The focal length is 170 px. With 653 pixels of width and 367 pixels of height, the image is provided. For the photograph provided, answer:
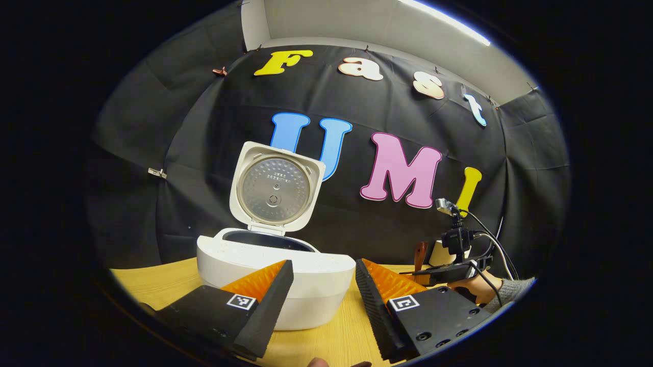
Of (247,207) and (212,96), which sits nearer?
(247,207)

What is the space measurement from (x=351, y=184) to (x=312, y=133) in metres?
0.276

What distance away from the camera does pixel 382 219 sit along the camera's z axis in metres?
0.640

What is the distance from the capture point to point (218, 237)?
0.254 meters

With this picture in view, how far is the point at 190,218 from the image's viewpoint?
52.9cm

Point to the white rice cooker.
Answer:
(309, 285)

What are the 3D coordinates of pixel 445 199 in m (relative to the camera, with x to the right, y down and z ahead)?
(0.563, 0.056, 0.623)

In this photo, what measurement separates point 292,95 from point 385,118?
0.427 m

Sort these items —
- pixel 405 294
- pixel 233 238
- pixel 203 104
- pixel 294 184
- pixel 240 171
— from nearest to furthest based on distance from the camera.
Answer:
pixel 405 294
pixel 233 238
pixel 240 171
pixel 294 184
pixel 203 104

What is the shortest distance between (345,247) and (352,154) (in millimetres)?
437

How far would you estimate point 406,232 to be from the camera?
64.5 cm

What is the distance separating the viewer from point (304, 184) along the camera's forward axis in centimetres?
44.1

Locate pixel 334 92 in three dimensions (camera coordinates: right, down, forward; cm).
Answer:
(3.4, -48.3, 60.5)

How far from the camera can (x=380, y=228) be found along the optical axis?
643 mm

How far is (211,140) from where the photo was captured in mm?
606

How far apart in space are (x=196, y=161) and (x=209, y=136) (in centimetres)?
15.2

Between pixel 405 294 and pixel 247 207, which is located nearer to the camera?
pixel 405 294

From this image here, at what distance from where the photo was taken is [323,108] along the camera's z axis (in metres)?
0.609
